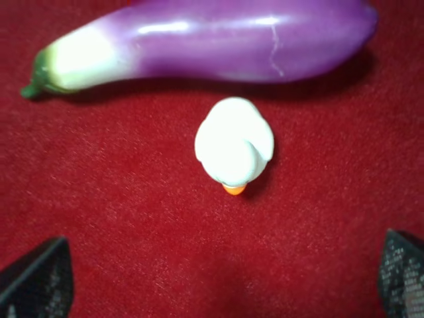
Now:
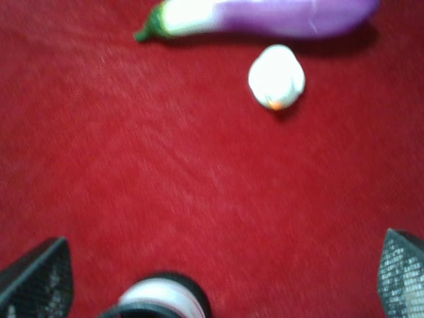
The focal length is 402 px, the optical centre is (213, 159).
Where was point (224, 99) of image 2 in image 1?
[163, 170]
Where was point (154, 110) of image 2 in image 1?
[65, 195]
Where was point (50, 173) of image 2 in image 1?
out of view
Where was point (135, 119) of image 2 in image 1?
[39, 211]
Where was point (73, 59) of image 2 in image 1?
out of view
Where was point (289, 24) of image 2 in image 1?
[241, 68]
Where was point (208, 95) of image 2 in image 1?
[140, 167]
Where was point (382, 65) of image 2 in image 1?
[384, 105]
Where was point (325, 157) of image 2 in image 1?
[314, 242]
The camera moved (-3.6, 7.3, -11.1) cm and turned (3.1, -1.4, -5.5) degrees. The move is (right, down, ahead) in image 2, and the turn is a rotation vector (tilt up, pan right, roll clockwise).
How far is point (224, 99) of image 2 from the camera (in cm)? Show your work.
In image 1: (163, 170)
Lens distortion: small
Without the rotation = (163, 170) rotated by (-3.1, 1.4, 5.5) degrees = (171, 187)
Parallax in y = 187 − 99 = 88 px
Pixels from centre = 187 − 159 = 28 px
Depth = (focal length × move down − pixels from centre × move ahead) / parallax = (402 × 7.3 − 28 × (-11.1)) / 88 = (2934.6 − (-310.8)) / 88 = 3245.4 / 88 = 36.9 cm
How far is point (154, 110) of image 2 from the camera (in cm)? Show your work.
In image 1: (65, 195)
Lens distortion: small
Without the rotation = (65, 195) rotated by (-3.1, 1.4, 5.5) degrees = (71, 203)
Parallax in y = 203 − 110 = 93 px
Pixels from centre = 203 − 159 = 44 px
Depth = (focal length × move down − pixels from centre × move ahead) / parallax = (402 × 7.3 − 44 × (-11.1)) / 93 = (2934.6 − (-488.4)) / 93 = 3423 / 93 = 36.8 cm
